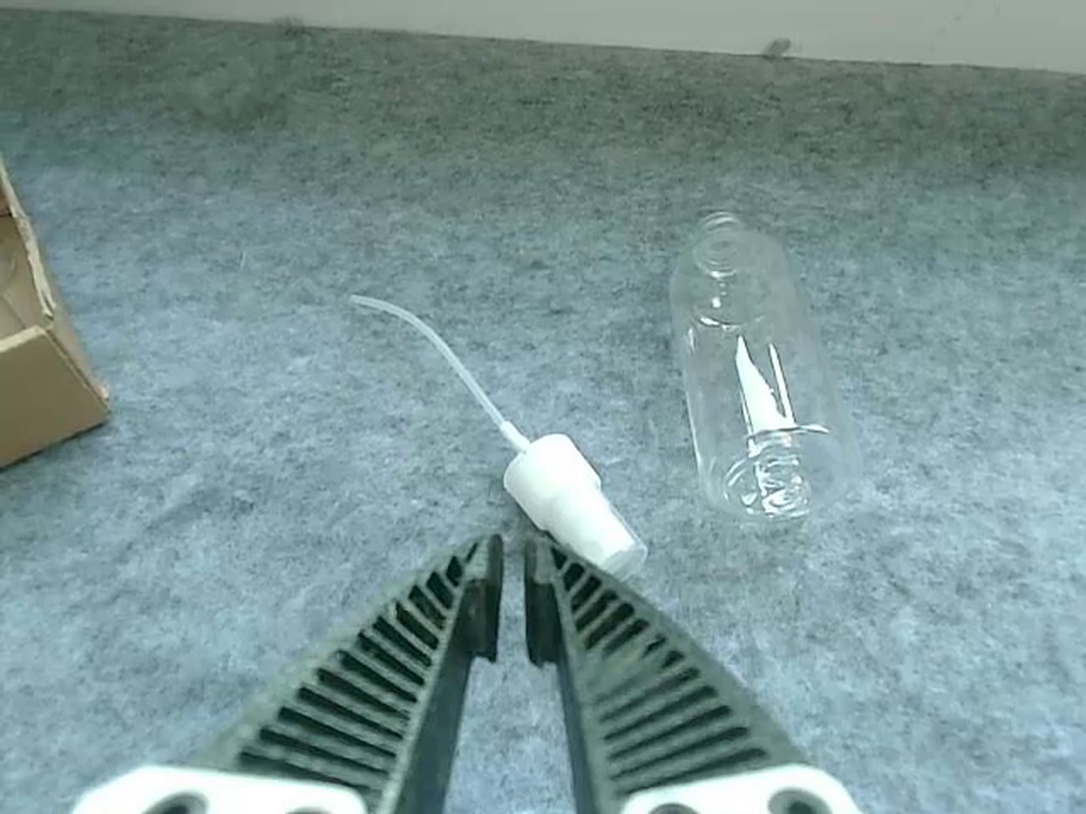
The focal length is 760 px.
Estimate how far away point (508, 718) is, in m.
0.184
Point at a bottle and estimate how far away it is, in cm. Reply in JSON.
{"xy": [774, 450], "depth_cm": 23.3}
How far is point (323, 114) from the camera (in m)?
0.368
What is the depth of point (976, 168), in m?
0.323
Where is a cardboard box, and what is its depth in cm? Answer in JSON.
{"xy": [55, 399], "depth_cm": 22.9}
